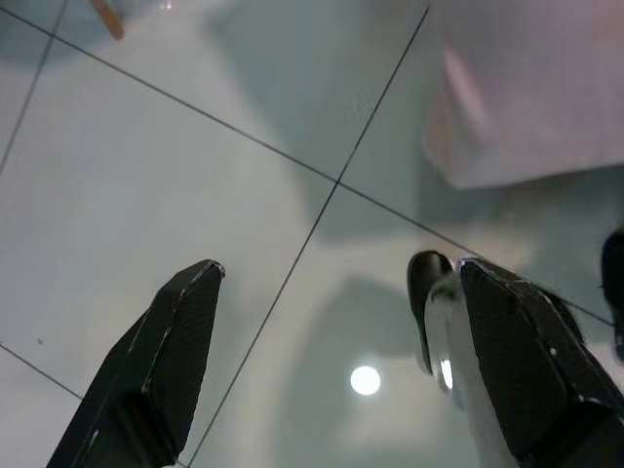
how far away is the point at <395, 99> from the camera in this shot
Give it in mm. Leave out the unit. 620
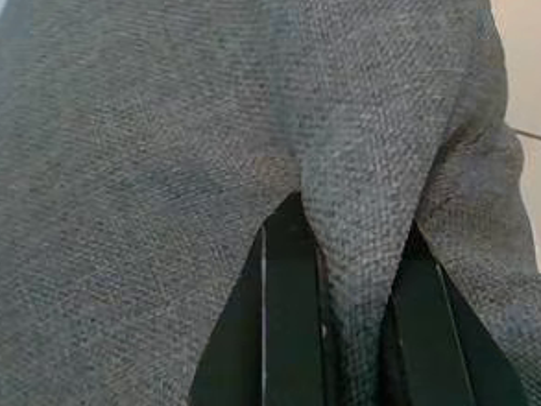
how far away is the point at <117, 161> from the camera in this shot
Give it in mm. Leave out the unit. 131
